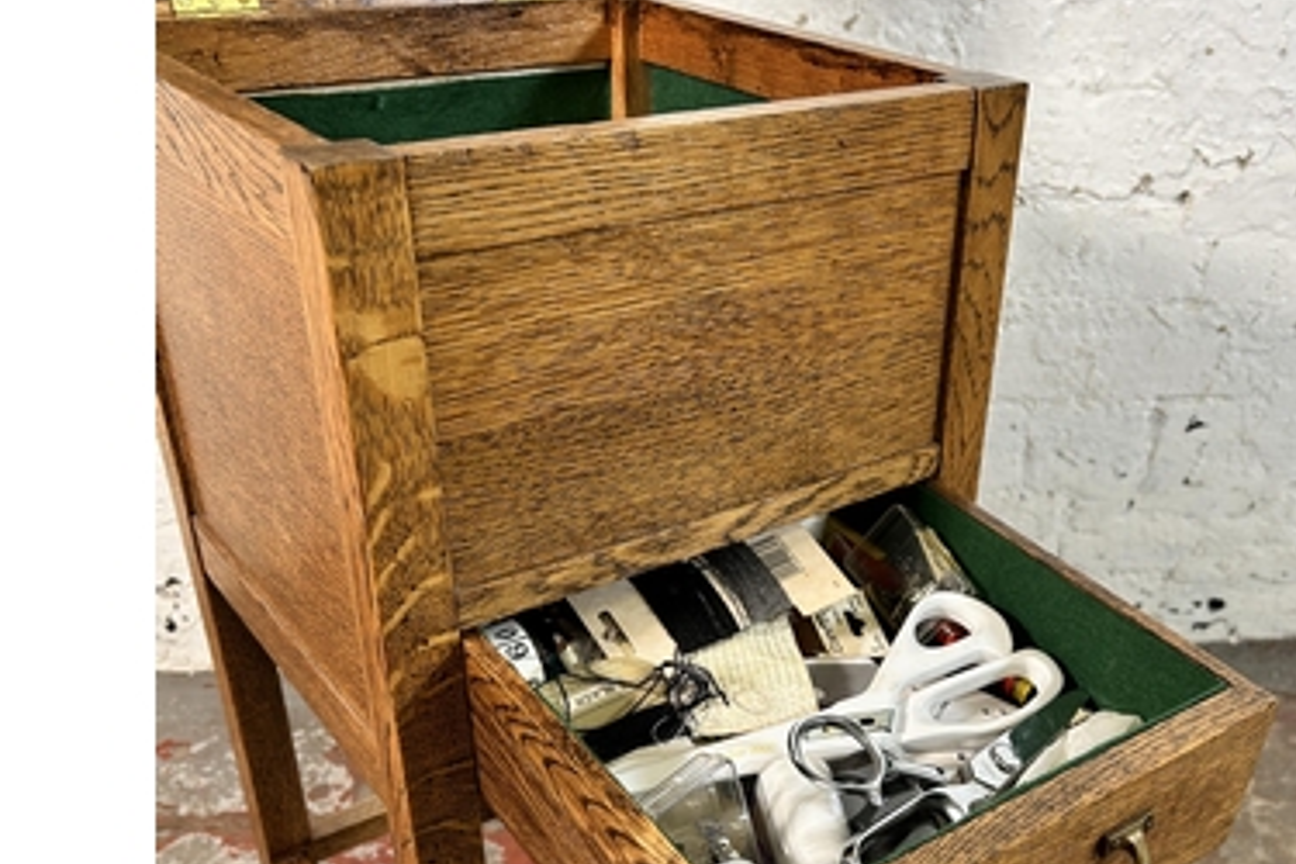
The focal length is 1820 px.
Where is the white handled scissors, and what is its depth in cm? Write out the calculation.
Pixel: (900, 696)
Endpoints: (616, 779), (1041, 651)
Apparent span = √((1041 - 616)² + (779 - 651)²) = 444 px
Actual span ≈ 20.2 cm
Depth = focal length · actual span / apparent span = 1820 · 20.2 / 444 = 82.8 cm
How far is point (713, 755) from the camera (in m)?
0.789
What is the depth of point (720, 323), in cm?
75.7
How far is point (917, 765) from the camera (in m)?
0.796
